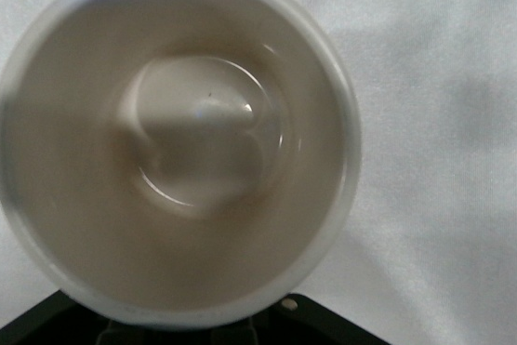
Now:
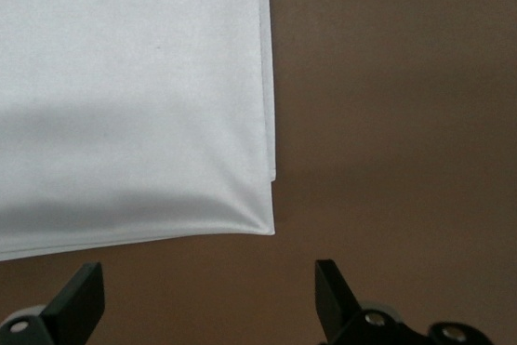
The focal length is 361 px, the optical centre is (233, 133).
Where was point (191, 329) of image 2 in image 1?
out of view
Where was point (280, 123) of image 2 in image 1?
out of view
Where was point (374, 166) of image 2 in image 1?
out of view
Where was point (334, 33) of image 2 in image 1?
out of view
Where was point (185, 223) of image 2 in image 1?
out of view
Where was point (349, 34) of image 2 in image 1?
out of view
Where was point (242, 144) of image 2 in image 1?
out of view
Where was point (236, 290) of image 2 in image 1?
out of view
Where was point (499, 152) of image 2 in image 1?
out of view
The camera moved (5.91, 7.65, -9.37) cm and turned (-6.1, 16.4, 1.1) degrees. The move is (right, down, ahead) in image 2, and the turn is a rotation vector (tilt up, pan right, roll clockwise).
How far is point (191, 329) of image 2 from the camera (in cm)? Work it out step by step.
Same point in image 1: out of view, so can't triangulate
Depth by eye ≈ 32.3 cm
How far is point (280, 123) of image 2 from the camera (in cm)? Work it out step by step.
Same point in image 1: out of view, so can't triangulate
Depth by eye ≈ 30.2 cm
